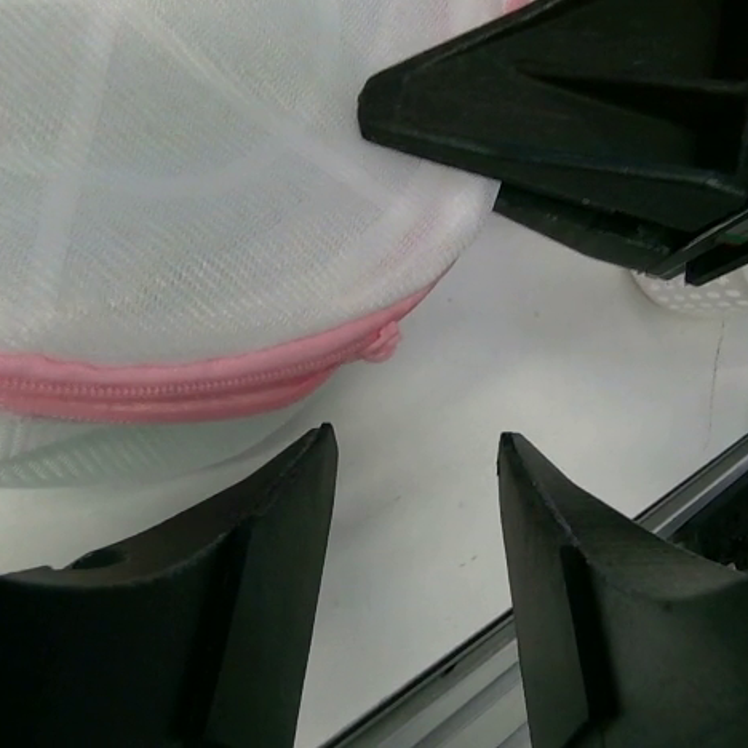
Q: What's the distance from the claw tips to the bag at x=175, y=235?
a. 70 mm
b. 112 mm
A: a.
